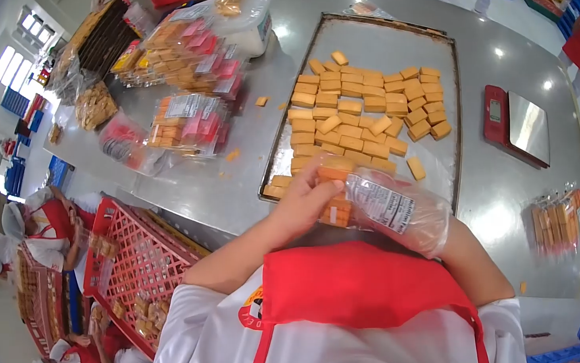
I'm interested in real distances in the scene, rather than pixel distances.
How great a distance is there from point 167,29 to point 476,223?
665mm

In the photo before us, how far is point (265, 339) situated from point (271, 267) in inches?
3.51

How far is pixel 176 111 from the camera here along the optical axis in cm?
41.1

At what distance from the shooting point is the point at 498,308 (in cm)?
19.7

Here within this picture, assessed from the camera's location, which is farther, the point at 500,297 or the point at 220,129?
the point at 220,129

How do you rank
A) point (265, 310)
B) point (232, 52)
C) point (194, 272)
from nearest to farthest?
1. point (265, 310)
2. point (194, 272)
3. point (232, 52)

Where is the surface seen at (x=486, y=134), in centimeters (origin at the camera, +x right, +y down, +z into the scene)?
(38.7, -10.0, 36.2)

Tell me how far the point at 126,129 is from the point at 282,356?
49.9 centimetres

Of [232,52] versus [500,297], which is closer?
[500,297]

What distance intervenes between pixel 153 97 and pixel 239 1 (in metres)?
0.449

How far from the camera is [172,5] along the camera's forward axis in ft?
2.451

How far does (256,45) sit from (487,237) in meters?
0.621

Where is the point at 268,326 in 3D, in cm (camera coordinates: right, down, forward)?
(-2.3, 13.1, 19.4)

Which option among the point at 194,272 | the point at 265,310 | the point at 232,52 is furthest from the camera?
the point at 232,52

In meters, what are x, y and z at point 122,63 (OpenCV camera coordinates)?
(-0.526, -0.364, 0.551)

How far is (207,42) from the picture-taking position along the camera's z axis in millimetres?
364

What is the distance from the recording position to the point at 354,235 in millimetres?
437

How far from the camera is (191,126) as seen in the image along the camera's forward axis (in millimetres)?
415

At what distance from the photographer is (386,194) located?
239 mm

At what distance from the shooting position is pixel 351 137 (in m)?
0.378

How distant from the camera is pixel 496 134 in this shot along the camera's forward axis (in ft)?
1.148

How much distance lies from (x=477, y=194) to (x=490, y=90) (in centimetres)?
25.8

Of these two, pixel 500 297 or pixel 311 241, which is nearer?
pixel 500 297
